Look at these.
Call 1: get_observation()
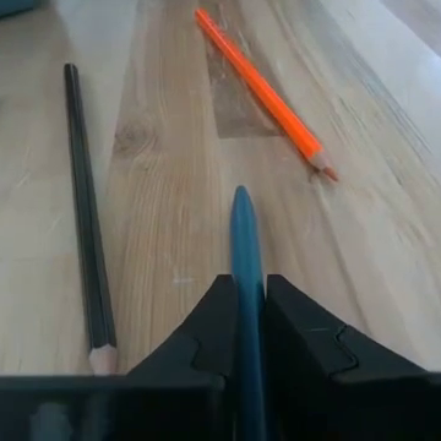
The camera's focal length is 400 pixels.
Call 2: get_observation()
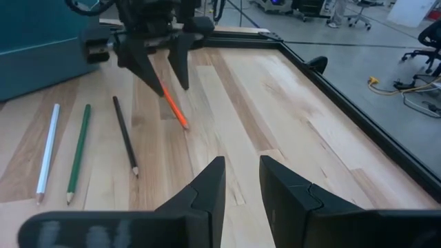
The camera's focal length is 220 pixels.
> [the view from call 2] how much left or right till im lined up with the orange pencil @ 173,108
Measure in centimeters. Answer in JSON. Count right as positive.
{"right_cm": -9.2}
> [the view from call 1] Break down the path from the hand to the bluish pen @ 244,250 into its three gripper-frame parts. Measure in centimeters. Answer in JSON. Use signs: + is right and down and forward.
{"right_cm": -0.1, "down_cm": -0.8, "forward_cm": 0.7}
